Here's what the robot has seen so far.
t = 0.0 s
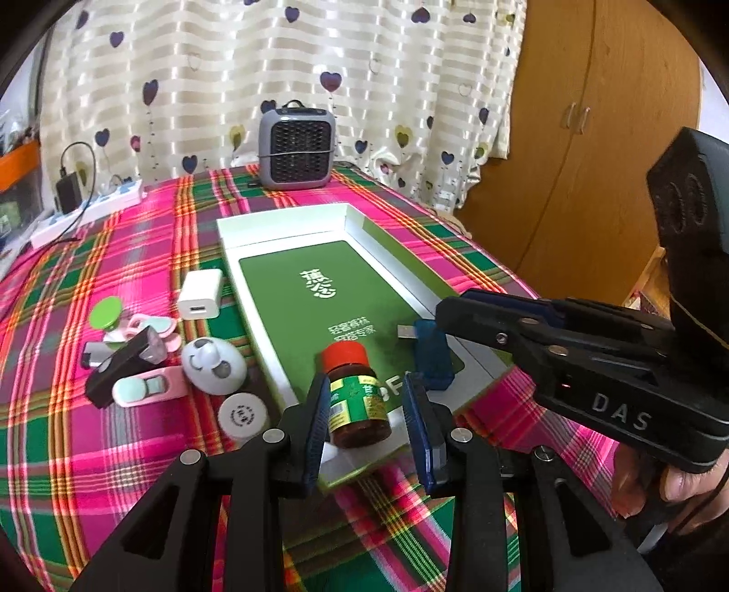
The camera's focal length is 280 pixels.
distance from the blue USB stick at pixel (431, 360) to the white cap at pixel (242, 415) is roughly 12 cm
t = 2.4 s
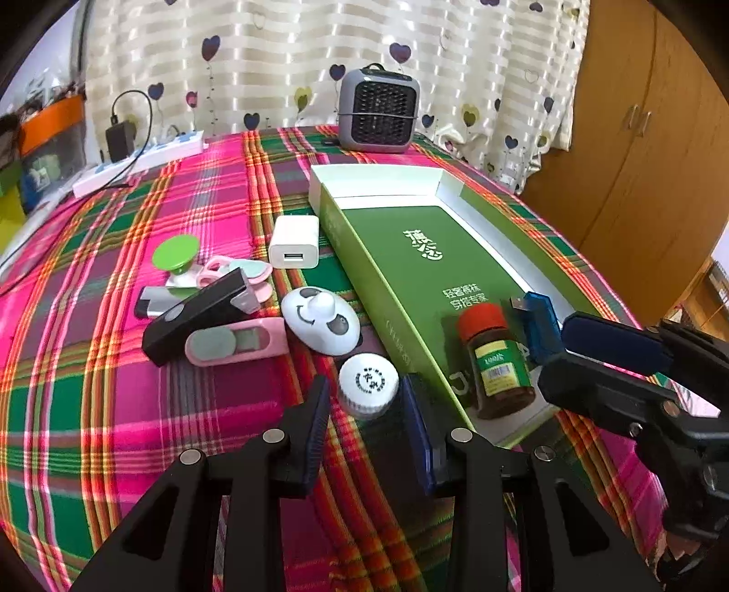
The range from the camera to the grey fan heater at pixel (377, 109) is 32 cm.
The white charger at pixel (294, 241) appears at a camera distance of 17 cm.
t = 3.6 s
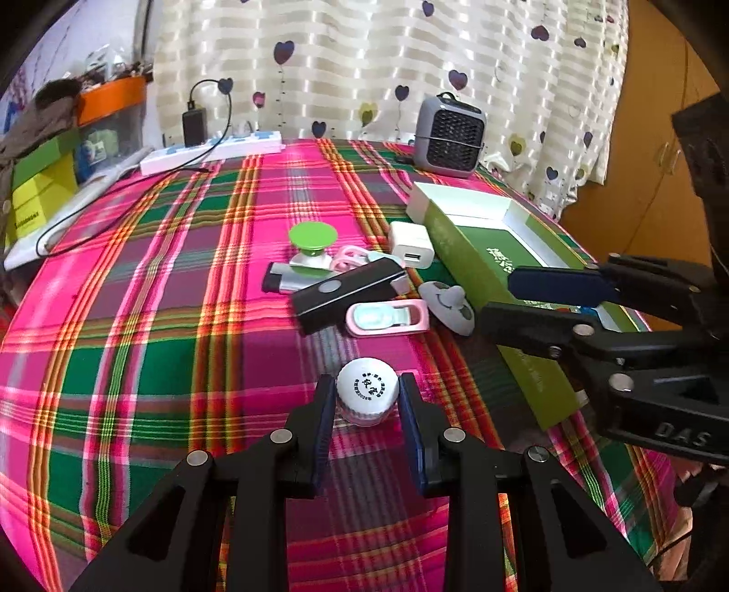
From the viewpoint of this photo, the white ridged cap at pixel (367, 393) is 11 cm away.
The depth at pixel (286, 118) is 53 cm.
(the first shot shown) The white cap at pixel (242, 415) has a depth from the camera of 13 cm.
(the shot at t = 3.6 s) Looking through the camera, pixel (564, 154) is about 67 cm away.
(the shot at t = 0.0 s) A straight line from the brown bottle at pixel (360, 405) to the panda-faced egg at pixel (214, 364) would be 9 cm long.
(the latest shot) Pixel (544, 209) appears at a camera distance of 85 cm.
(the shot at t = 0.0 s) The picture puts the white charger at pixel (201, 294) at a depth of 18 cm.
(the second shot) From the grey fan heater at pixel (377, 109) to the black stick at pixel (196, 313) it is 36 cm.
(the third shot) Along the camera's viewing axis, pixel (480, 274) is 18 cm out.
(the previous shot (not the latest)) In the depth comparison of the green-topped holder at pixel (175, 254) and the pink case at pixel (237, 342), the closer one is the pink case.
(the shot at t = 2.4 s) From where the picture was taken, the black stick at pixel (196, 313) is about 11 cm away.
